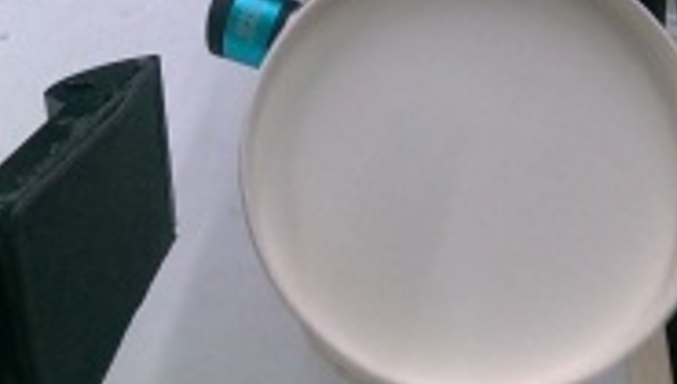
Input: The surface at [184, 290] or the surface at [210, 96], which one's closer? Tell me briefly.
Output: It's the surface at [184, 290].
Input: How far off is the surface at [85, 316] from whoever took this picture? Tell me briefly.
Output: About 85 mm.
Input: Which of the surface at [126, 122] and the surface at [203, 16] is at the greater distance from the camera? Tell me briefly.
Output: I'd go with the surface at [203, 16].
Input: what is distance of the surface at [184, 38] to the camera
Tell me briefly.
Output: 275 mm.
